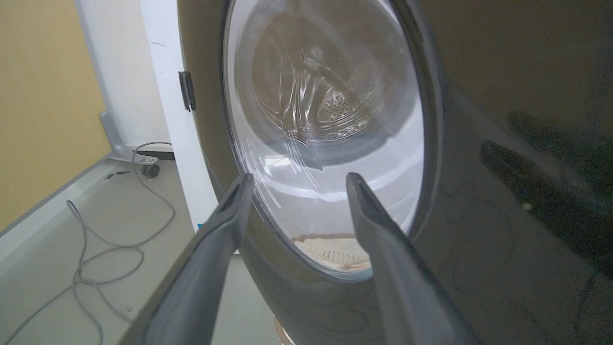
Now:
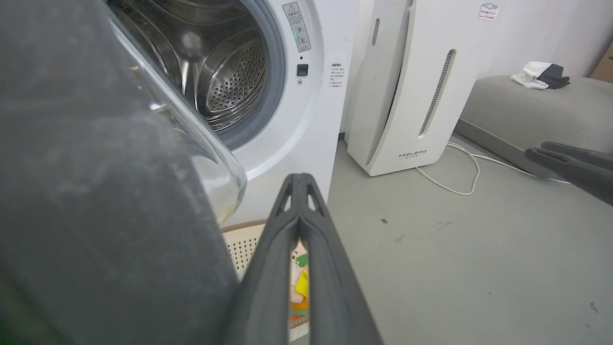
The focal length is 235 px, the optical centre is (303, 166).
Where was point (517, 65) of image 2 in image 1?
out of view
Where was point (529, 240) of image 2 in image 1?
out of view
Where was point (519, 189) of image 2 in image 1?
out of view
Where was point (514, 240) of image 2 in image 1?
out of view
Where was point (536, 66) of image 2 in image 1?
out of view
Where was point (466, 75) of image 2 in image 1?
out of view
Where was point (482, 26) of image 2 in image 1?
out of view
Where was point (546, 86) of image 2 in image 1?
out of view
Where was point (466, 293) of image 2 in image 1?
out of view
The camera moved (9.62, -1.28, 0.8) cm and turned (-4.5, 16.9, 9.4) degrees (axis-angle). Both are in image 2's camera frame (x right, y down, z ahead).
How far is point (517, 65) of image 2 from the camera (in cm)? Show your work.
In image 1: out of view, so can't triangulate
Depth by eye ≈ 127.5 cm
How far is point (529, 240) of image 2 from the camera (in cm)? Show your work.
In image 1: out of view, so can't triangulate
Depth by eye ≈ 74.3 cm
